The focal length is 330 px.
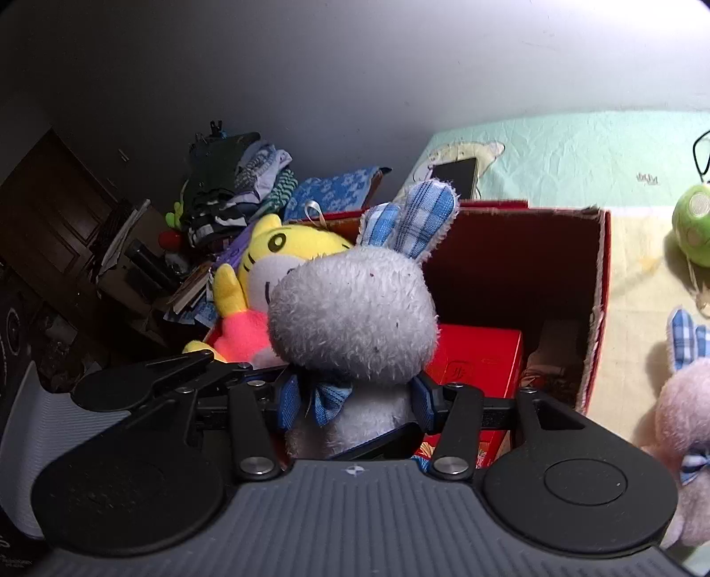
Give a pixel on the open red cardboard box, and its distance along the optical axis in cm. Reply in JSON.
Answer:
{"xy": [597, 284], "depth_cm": 12.0}

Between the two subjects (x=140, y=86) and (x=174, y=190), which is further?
(x=174, y=190)

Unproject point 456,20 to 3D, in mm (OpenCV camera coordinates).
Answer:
(157, -422, 378)

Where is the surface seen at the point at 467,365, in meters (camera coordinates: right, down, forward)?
(0.078, 0.056, 0.222)

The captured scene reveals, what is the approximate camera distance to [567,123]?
1.299 ft

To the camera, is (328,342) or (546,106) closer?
(328,342)

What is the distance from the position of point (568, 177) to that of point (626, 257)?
0.149 metres

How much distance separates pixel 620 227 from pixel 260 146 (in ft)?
2.303

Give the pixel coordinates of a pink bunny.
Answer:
[684,413]

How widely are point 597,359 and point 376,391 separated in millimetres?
92

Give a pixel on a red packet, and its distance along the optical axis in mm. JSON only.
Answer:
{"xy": [479, 360], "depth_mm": 218}

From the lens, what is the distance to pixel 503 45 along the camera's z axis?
379 millimetres

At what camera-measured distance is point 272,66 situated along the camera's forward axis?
0.597 meters

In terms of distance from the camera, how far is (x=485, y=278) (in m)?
0.237

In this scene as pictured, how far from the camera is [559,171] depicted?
349mm

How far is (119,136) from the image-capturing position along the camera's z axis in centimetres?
112.2

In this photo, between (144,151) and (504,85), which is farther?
(144,151)

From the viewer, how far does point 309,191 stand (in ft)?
2.407

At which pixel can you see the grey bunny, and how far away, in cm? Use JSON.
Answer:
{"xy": [353, 311], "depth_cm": 11.3}

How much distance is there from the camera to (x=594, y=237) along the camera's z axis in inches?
5.94

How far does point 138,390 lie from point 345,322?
0.107 metres
